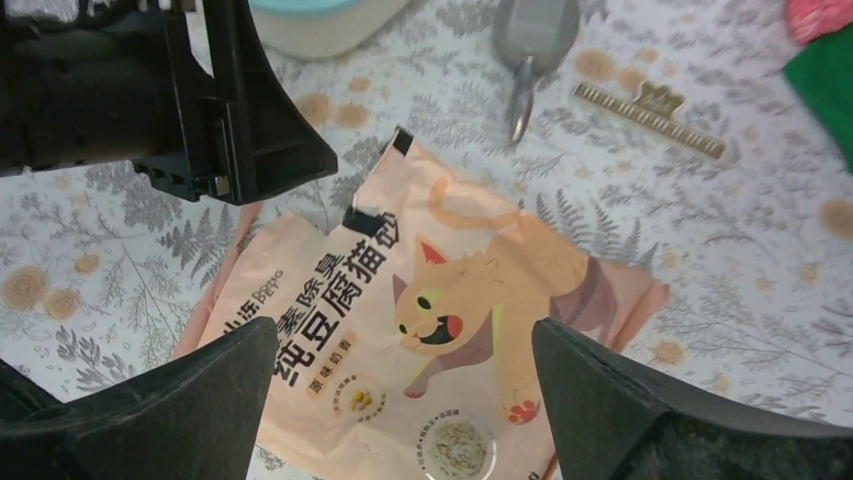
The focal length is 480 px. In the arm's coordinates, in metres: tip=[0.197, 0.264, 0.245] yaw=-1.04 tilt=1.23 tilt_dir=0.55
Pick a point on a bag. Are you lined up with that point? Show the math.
Bag: at (403, 414)
Where the gripper would land if lowered vertically: (416, 390)
Error right in the picture ≈ -0.008 m
Error up in the picture ≈ -0.016 m
Picture right, in the arm's axes = (cos(yaw), sin(yaw)) = (cos(-1.04), sin(-1.04)) = (0.506, -0.862)
Picture up, in the arm's axes = (-sin(yaw), cos(yaw)) = (0.862, 0.506)
Move = error right × picture right + error up × picture up = -0.008 × (0.506, -0.862) + (-0.016) × (0.862, 0.506) = (-0.018, -0.001) m
New position = tip + move = (0.197, 0.264) + (-0.018, -0.001) = (0.179, 0.263) m
Length of the move = √((-0.018)² + (-0.001)²) = 0.018 m
Lined up (within 0.02 m)? 0.018 < 0.02, so yes
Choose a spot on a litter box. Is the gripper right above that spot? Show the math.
Litter box: at (310, 28)
Where the gripper would land if lowered vertically: (416, 390)
Error right in the picture ≈ -0.101 m
Error up in the picture ≈ 0.340 m
Picture right, in the arm's axes = (cos(yaw), sin(yaw)) = (cos(-1.04), sin(-1.04)) = (0.506, -0.862)
Picture up, in the arm's axes = (-sin(yaw), cos(yaw)) = (0.862, 0.506)
Move = error right × picture right + error up × picture up = -0.101 × (0.506, -0.862) + 0.340 × (0.862, 0.506) = (0.242, 0.259) m
New position = tip + move = (0.197, 0.264) + (0.242, 0.259) = (0.439, 0.523) m
Length of the move = √(0.242² + 0.259²) = 0.354 m
Lined up (within 0.02 m)? 0.354 ≥ 0.02, so no
